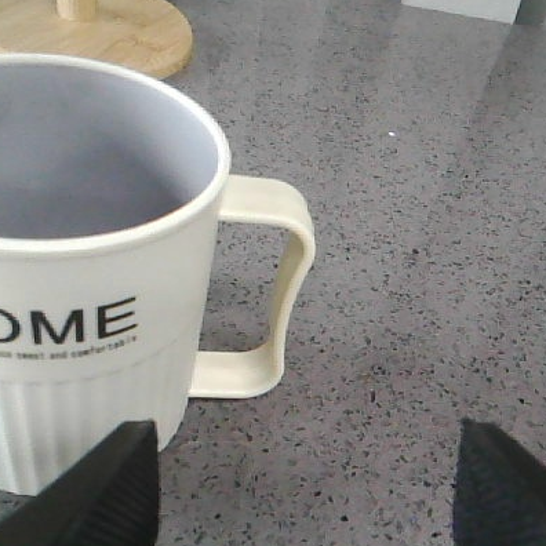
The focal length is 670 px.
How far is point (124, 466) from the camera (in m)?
0.095
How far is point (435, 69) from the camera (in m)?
0.459
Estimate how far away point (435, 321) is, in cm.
27.8
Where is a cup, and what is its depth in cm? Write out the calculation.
Pixel: (53, 192)
Endpoints: (24, 56), (165, 443)
Size in pixels = √((165 - 24)² + (443 - 56)²) = 412 px
True size ≈ 11.4 cm
Distance = focal length · true size / size in pixels = 670 · 11.4 / 412 = 18.5 cm
